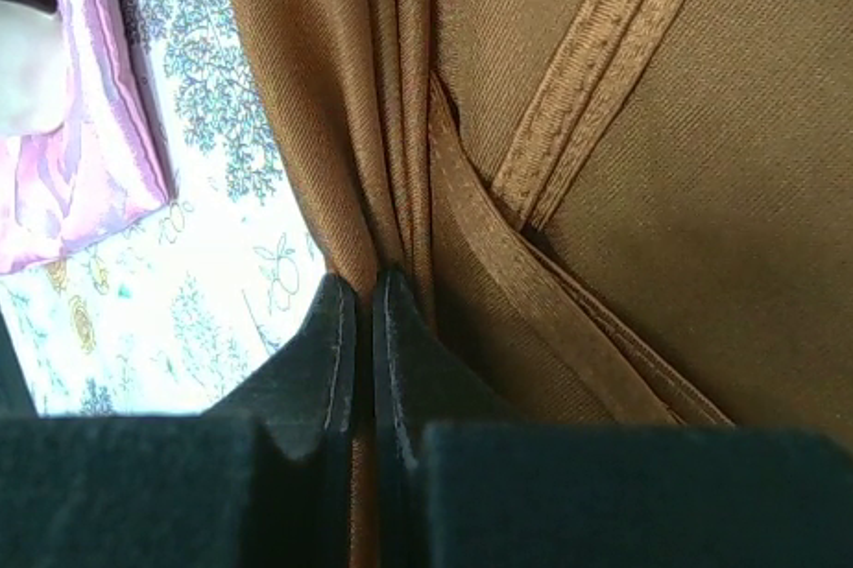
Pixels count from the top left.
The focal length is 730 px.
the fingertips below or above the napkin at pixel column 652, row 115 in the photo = below
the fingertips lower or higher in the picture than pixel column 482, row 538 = higher
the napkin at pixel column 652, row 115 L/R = right
